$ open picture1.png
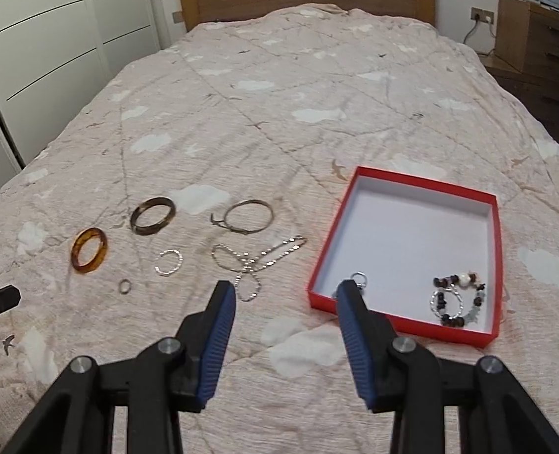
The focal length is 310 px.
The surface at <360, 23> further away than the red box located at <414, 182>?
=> yes
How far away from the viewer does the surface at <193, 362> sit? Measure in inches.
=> 2.9 inches
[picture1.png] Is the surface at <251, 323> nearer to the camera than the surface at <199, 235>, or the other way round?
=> the surface at <251, 323>
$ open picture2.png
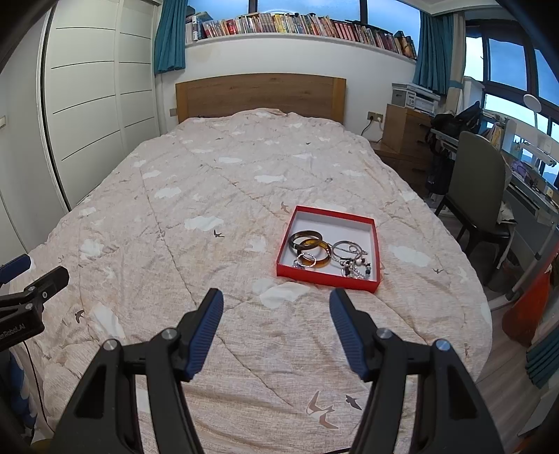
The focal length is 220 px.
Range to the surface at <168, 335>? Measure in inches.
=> 2.8 inches
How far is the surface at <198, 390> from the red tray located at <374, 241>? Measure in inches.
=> 18.2 inches
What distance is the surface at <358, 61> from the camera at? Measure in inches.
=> 54.1 inches
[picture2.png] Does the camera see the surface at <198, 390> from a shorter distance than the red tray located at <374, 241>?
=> yes
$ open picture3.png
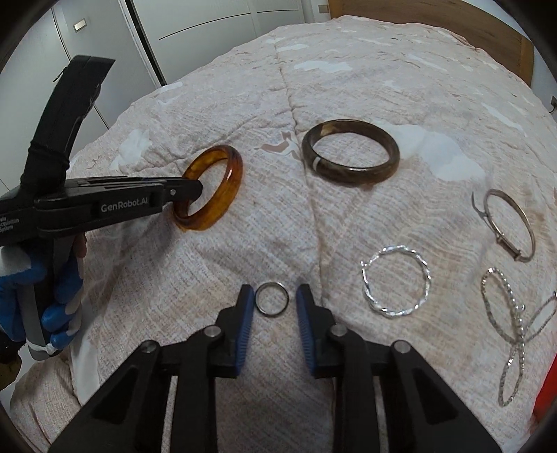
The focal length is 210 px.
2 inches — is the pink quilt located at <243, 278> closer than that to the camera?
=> no
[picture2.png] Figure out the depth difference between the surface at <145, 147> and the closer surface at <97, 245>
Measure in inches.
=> 27.0 inches
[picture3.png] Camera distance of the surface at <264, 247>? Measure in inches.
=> 4.9 inches
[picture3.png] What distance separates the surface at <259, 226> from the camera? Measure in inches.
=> 5.1 inches
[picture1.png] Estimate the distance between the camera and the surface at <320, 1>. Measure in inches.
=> 54.3 inches
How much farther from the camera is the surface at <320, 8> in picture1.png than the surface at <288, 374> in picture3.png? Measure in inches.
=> 45.0 inches
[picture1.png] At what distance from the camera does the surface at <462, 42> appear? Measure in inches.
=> 54.7 inches
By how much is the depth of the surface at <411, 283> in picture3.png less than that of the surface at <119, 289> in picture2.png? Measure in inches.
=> 10.8 inches
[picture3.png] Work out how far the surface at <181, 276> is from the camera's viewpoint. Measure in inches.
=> 5.0 inches
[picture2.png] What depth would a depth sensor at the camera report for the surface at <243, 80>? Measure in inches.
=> 60.1 inches
